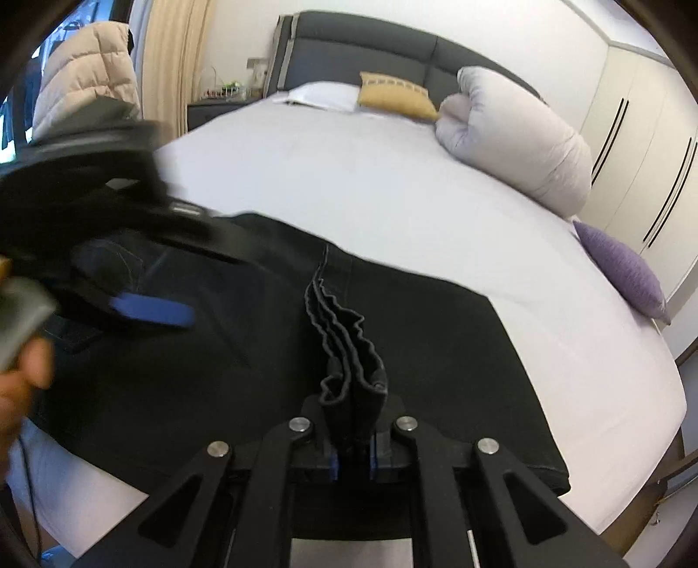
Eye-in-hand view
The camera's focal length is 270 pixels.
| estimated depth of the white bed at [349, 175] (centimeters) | 45.7 |
